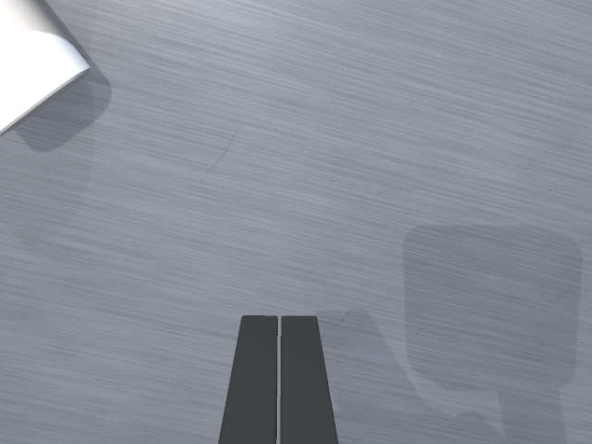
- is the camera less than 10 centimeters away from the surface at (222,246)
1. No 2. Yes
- 1. No
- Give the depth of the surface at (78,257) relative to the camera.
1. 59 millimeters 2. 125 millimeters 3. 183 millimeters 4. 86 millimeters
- 3. 183 millimeters
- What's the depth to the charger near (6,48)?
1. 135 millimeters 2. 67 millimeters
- 1. 135 millimeters
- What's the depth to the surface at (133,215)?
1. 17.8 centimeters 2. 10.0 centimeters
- 1. 17.8 centimeters
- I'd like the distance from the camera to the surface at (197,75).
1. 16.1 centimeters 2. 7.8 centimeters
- 1. 16.1 centimeters
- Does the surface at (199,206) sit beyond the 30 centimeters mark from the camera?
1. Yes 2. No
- 2. No
